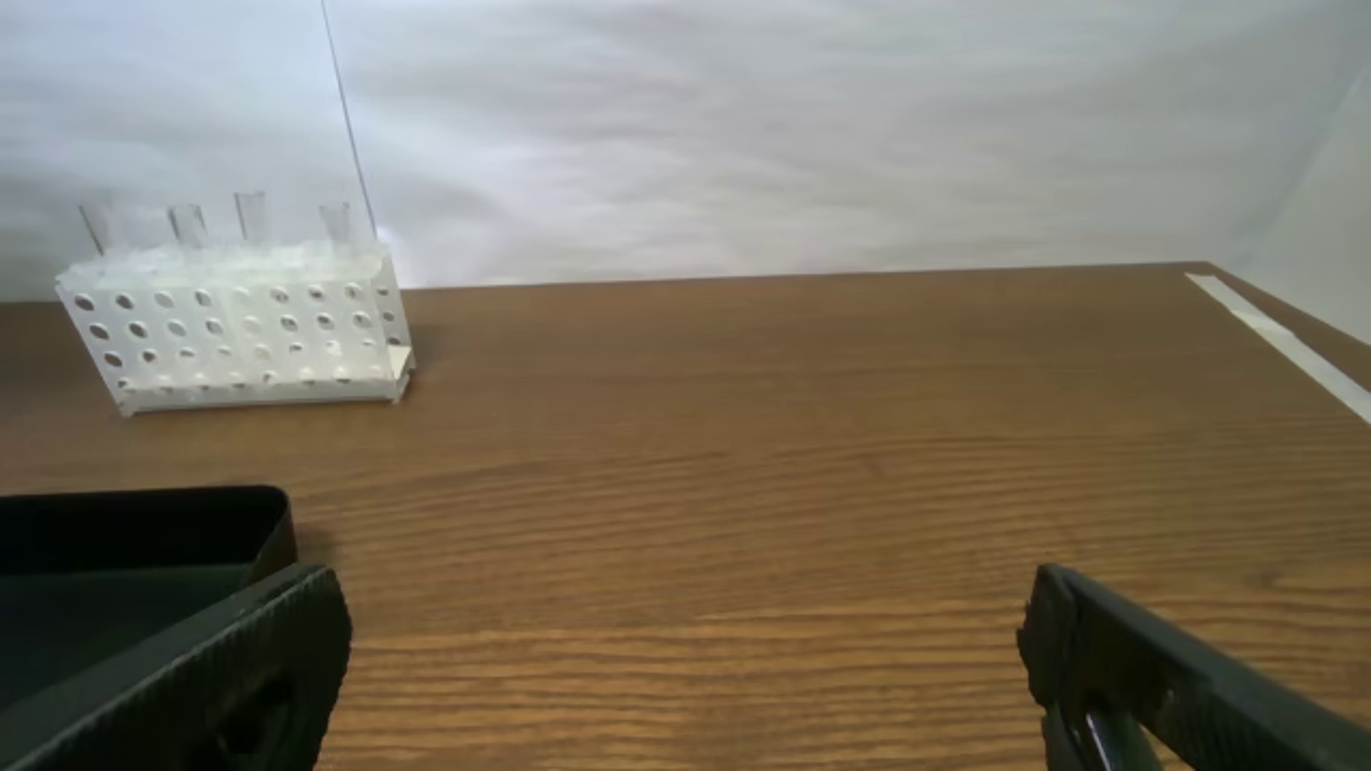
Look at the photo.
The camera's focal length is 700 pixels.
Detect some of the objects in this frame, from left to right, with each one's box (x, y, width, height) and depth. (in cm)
white test tube rack: [58, 212, 358, 203], 41.5 cm
clear test tube: [79, 203, 37, 52], 55.7 cm
clear test tube: [167, 203, 43, 48], 55.9 cm
clear test tube: [236, 191, 34, 55], 55.5 cm
clear test tube: [319, 201, 34, 45], 56.0 cm

